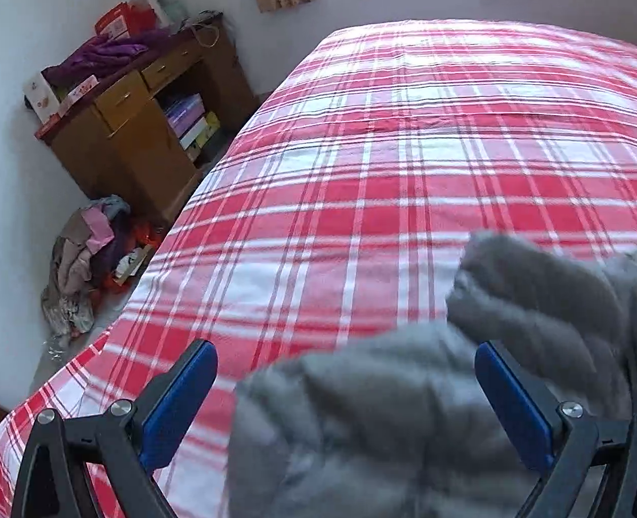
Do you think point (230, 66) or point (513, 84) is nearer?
point (513, 84)

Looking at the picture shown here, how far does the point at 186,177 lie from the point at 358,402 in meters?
1.553

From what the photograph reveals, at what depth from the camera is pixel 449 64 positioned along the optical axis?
0.447 metres

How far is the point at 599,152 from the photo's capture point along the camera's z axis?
227 millimetres

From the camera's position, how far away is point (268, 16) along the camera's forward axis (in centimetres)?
146.7

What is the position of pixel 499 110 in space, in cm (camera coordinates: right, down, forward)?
(22.8, -18.9, 31.6)

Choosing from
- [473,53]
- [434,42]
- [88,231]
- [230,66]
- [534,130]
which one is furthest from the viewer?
[230,66]

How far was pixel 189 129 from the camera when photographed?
1483mm

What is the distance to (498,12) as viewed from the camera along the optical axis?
1.090 m

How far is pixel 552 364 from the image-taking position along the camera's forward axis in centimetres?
11.7

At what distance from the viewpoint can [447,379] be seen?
135 millimetres

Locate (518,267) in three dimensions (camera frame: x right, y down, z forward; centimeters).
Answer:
(10.6, 0.5, 14.2)

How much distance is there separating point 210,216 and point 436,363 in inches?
11.36

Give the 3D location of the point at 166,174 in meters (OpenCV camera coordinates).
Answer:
(-0.729, -0.390, 1.322)

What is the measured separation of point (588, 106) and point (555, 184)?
23.1 centimetres

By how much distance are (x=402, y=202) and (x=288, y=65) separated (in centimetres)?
191.0

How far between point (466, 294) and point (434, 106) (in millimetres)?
307

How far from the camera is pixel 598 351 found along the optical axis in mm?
106

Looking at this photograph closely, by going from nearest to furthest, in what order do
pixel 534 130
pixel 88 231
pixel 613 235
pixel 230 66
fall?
pixel 613 235 → pixel 534 130 → pixel 88 231 → pixel 230 66

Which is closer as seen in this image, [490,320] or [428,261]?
[490,320]

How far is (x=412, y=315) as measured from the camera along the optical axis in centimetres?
19.6

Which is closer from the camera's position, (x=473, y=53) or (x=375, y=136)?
(x=375, y=136)
